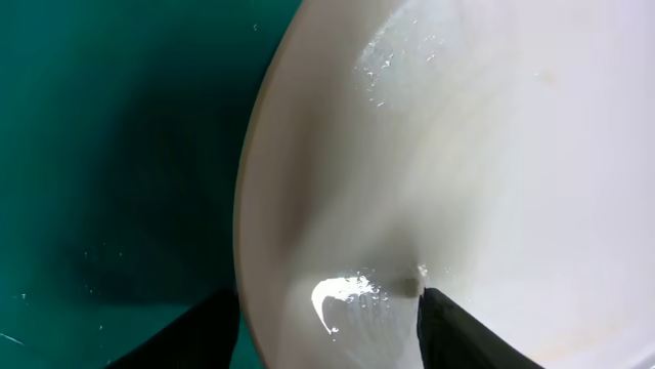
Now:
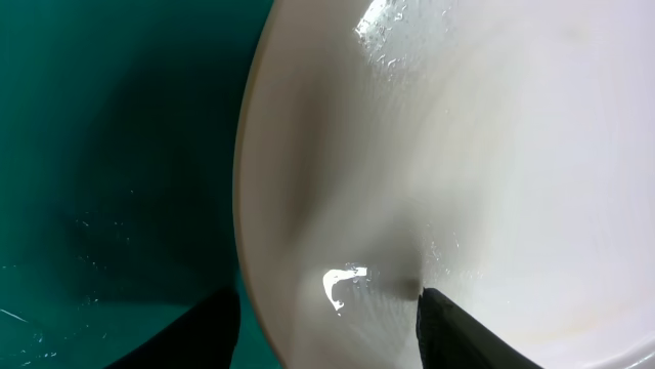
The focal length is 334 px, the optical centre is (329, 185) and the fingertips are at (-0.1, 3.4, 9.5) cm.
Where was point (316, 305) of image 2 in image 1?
[310, 323]
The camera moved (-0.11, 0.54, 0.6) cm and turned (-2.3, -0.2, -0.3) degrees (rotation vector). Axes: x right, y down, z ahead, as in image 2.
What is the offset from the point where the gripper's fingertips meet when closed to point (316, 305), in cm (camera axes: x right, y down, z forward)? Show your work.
Same point in image 1: (310, 323)
Lens distortion: small
With the camera's turn undone = (310, 323) rotated by (2.3, 0.2, 0.3) degrees = (311, 307)
Disparity in x = 311 − 316 = -5 px, too small to triangulate
Depth by eye ≈ 9.4 cm
Right of the camera = (x − centre x) × depth / focal length = (316 − 329) × 9.4 / 334 = -0.4 cm
Down from the camera = (y − centre y) × depth / focal length = (305 − 185) × 9.4 / 334 = 3.4 cm
From the fingertips = (right, down, depth) − fingertips = (-0.4, 3.4, 9.4) − (-0.1, 3.4, 9.5) = (-0.3, 0.0, -0.1) cm
If I closed now, would that point be between the fingertips? yes
